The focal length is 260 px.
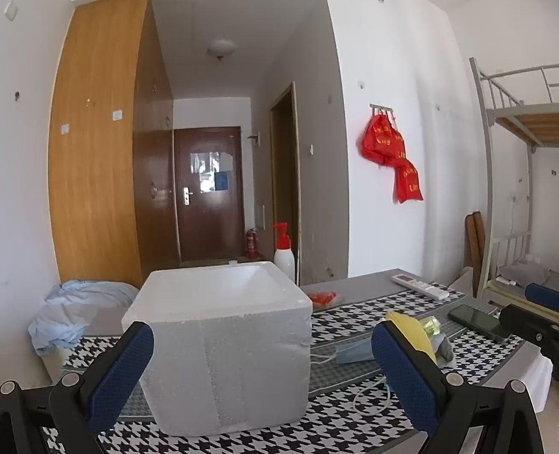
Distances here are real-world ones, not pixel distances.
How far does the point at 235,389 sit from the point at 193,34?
2.661 meters

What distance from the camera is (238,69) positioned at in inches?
109.63

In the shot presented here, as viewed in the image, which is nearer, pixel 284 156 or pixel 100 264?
pixel 100 264

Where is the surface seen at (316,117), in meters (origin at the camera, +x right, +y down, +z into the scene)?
(0.287, -0.827, 1.862)

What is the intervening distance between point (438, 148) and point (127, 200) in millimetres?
2229

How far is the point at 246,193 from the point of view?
400.1 centimetres

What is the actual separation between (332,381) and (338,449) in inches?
4.82

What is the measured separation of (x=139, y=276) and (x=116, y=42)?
1.489m

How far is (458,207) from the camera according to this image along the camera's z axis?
1930 millimetres

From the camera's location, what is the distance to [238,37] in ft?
6.710

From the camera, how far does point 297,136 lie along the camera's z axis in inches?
88.34

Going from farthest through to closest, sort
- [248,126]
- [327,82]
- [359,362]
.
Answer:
[248,126]
[327,82]
[359,362]

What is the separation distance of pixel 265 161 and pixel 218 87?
1347mm

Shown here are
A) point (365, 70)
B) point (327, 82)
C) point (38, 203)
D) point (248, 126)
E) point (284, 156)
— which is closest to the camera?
point (38, 203)

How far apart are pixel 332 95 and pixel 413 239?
117.0cm

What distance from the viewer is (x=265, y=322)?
222mm

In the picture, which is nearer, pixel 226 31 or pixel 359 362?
pixel 359 362

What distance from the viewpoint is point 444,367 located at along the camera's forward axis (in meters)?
0.309

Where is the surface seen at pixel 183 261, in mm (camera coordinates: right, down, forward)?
(-1455, 507, 3793)

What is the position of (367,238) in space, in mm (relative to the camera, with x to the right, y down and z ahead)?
(571, 68, 1644)

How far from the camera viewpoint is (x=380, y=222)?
1660 mm

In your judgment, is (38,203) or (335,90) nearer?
(38,203)

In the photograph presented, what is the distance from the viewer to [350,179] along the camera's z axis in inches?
61.36
